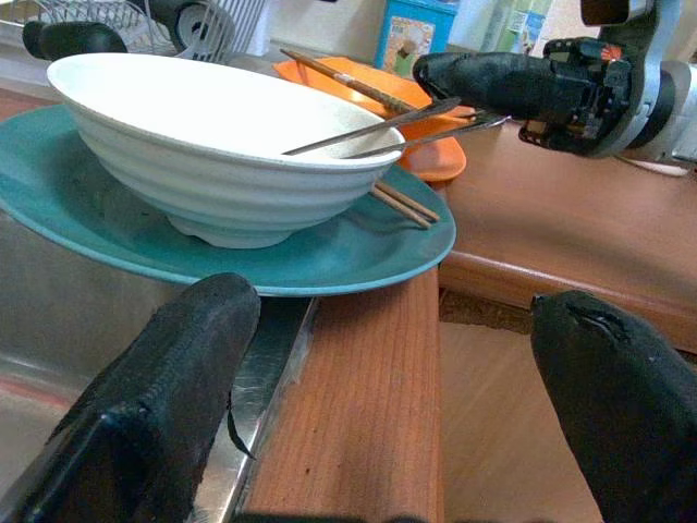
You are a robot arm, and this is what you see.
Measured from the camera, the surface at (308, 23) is 30.5 inches away.
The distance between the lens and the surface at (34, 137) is 8.1 inches.
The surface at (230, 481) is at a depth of 5.3 inches.
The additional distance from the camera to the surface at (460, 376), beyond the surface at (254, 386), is 9.5 inches.
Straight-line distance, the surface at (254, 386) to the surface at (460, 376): 11.2 inches.
